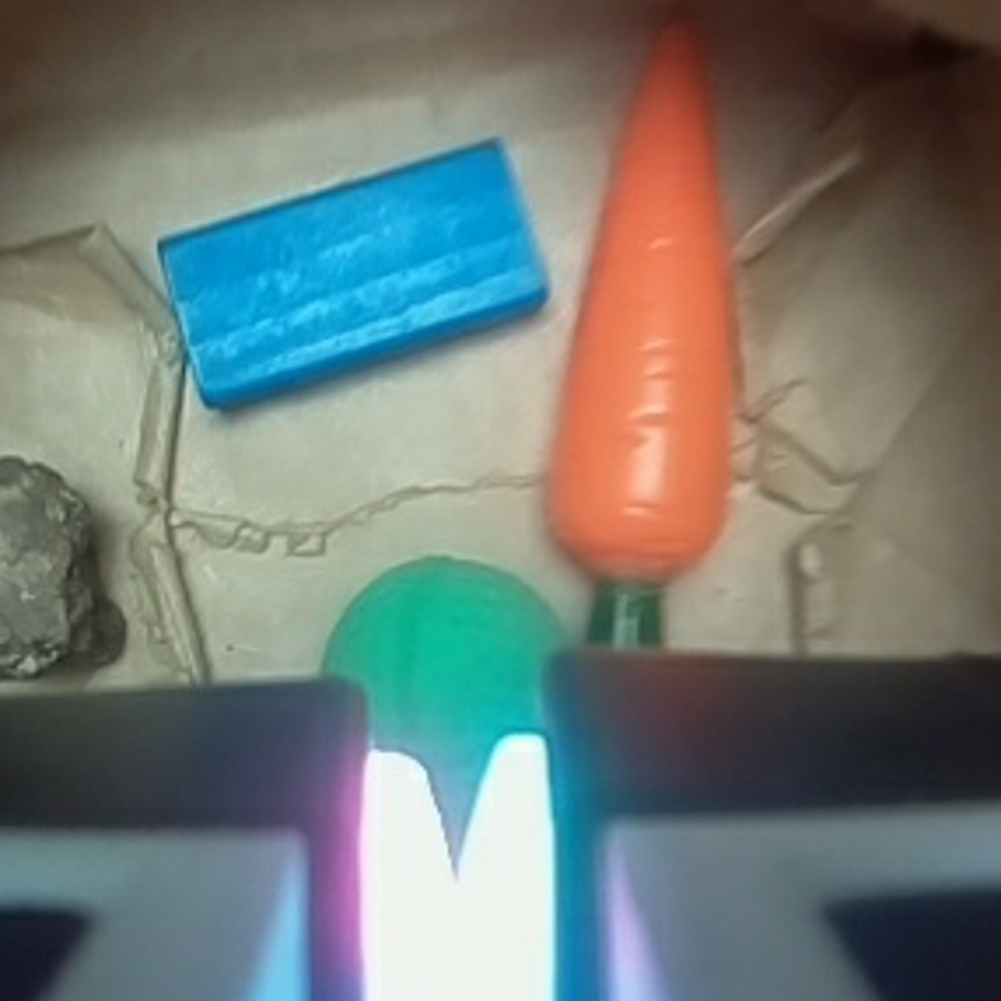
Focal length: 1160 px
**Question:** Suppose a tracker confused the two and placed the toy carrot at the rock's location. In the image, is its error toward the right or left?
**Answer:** Left.

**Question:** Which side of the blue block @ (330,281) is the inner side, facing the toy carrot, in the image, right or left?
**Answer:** Right.

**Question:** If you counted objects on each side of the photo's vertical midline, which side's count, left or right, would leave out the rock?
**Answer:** Right.

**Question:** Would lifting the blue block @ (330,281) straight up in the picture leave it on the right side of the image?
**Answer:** No.

